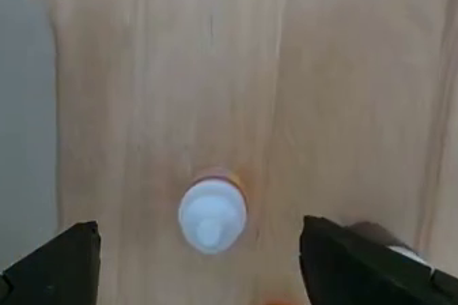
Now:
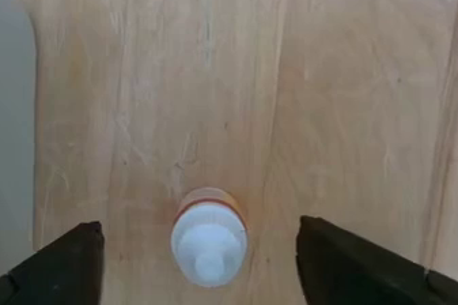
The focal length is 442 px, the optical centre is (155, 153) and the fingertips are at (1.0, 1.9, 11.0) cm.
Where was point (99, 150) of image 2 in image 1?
[116, 134]
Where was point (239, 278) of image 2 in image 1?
[241, 245]
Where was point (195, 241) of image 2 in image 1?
[197, 212]
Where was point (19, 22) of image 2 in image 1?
[39, 21]
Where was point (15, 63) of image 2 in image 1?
[36, 57]
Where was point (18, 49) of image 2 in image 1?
[38, 45]
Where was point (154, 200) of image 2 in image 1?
[166, 180]
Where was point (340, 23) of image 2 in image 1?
[337, 10]
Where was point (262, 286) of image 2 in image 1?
[267, 255]
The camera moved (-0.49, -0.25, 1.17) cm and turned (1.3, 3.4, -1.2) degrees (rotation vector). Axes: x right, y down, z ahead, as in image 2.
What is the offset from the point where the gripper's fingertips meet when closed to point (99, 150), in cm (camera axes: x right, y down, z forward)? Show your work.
In image 1: (116, 134)
Lens distortion: small
With the camera's turn undone = (116, 134) rotated by (-1.3, -3.4, 1.2) degrees = (90, 143)
Parallax in x = 90 - 99 = -9 px, too small to triangulate
Depth ≈ 13.3 cm
Right of the camera = (x - centre x) * depth / focal length = (99 - 155) * 13.3 / 442 = -1.7 cm
Down from the camera = (y - centre y) * depth / focal length = (150 - 153) * 13.3 / 442 = -0.1 cm
Offset = (right, down, depth) - fingertips = (-1.7, -0.1, 13.3) - (1.0, 1.9, 11.0) = (-2.7, -2.0, 2.3) cm
Would the fingertips close on that exact spot? no
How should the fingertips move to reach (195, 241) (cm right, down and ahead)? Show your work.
In image 1: (197, 212)
Lens distortion: small
With the camera's turn undone = (197, 212) rotated by (-1.3, -3.4, 1.2) degrees = (169, 223)
Parallax in x = 169 - 195 = -26 px
Pixels from centre = 169 - 155 = 14 px
Depth = (focal length * move right - pixels from centre * move ahead) / parallax = (442 * (-0.49) - 14 * 1.17) / (-26) = (-216.58 - 16.38) / (-26) = -232.96 / (-26) = 9.0 cm
Right of the camera = (x - centre x) * depth / focal length = (195 - 155) * 9.0 / 442 = 0.8 cm
Down from the camera = (y - centre y) * depth / focal length = (241 - 153) * 9.0 / 442 = 1.8 cm
Offset = (right, down, depth) - fingertips = (0.8, 1.8, 9.0) - (1.0, 1.9, 11.0) = (-0.2, -0.1, -2.0) cm
Would the fingertips close on that exact spot? yes
